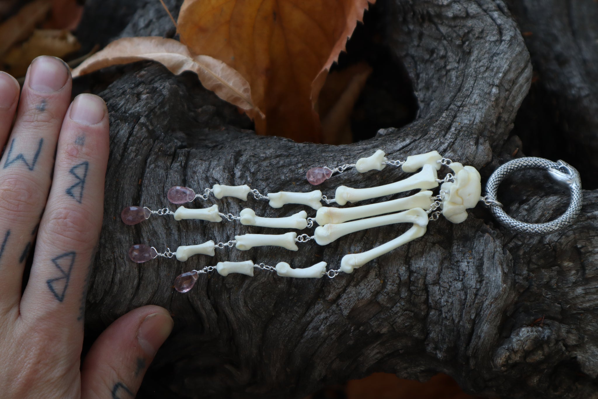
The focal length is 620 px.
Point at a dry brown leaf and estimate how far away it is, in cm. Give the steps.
Location: (176, 65)
Opposite edges: (99, 51), (248, 85)
Size in the image = sqrt((248 - 99)**2 + (85 - 51)**2) = 153 px
Real size ~ 6.2 cm
Distance from the camera = focal length * real size / size in the image = 620 * 6.2 / 153 = 25.1 cm
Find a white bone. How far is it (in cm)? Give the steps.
Location: (373, 209)
Opposite edges: (316, 218), (432, 199)
Size in the image = sqrt((432 - 316)**2 + (218 - 199)**2) = 118 px
Real size ~ 4.2 cm
Distance from the camera = focal length * real size / size in the image = 620 * 4.2 / 118 = 22.1 cm
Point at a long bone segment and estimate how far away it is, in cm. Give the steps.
Location: (368, 223)
Opposite edges: (314, 235), (426, 213)
Size in the image = sqrt((426 - 314)**2 + (235 - 213)**2) = 114 px
Real size ~ 4.1 cm
Distance from the camera = focal length * real size / size in the image = 620 * 4.1 / 114 = 22.3 cm
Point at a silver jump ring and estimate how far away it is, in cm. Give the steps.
Location: (556, 174)
Opposite edges: (483, 197), (581, 194)
Size in the image = sqrt((581 - 483)**2 + (197 - 194)**2) = 98 px
Real size ~ 3.4 cm
Distance from the camera = focal length * real size / size in the image = 620 * 3.4 / 98 = 21.5 cm
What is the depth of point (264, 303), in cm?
22.2
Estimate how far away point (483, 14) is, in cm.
24.4
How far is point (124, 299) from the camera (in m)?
0.226
